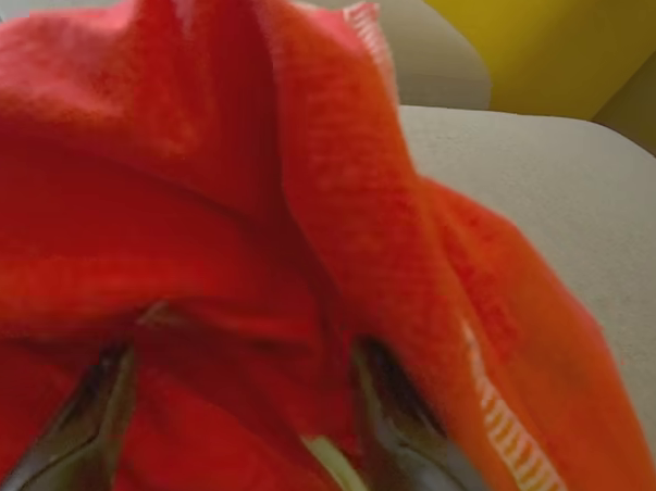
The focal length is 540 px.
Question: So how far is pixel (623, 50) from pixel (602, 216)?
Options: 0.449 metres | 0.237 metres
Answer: 0.449 metres

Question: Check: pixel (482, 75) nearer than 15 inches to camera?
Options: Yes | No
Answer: No

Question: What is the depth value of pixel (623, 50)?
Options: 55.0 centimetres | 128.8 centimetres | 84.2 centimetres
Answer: 84.2 centimetres

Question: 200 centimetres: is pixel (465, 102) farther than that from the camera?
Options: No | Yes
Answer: No

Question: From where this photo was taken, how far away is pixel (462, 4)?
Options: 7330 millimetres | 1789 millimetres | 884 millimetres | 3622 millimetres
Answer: 884 millimetres

